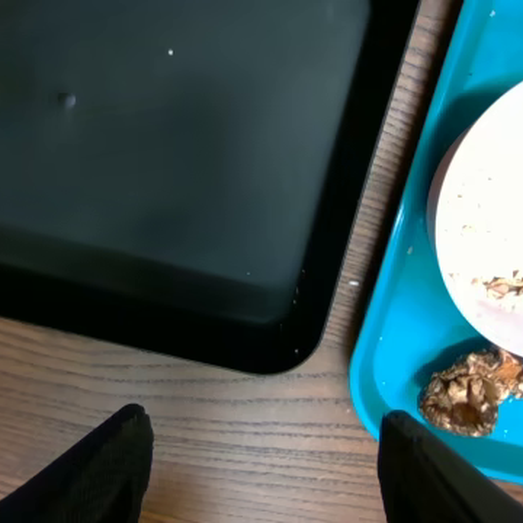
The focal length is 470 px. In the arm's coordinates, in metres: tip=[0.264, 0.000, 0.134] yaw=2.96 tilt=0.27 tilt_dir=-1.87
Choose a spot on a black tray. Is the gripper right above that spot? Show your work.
Black tray: pixel (86, 160)
Where the gripper would land: (256, 277)
Offset right in the picture ~ -0.079 m
Offset up in the picture ~ 0.056 m
Picture right, in the arm's axes = (cos(yaw), sin(yaw)) = (cos(2.96), sin(2.96)) = (-0.984, 0.181)
Picture up, in the arm's axes = (-sin(yaw), cos(yaw)) = (-0.181, -0.984)
Move = offset right * picture right + offset up * picture up = -0.079 * (-0.984, 0.181) + 0.056 * (-0.181, -0.984) = (0.068, -0.069) m
New position = tip + move = (0.264, 0.000) + (0.068, -0.069) = (0.332, -0.069) m
Length of the move = sqrt(0.068**2 + (-0.069)**2) = 0.097 m
Lined up (within 0.02 m)? 0.097 >= 0.02, so no
